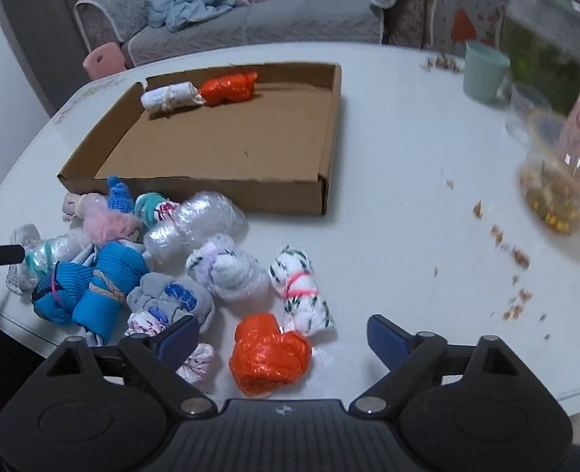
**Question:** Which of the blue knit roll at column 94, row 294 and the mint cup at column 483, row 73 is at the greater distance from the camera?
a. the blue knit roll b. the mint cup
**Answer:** b

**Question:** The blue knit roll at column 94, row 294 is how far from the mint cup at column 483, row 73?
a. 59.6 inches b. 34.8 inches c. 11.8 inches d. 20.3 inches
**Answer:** d

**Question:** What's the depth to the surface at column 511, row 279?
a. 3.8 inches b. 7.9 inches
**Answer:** b

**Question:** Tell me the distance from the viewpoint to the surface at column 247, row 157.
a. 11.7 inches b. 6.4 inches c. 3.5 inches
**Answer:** a

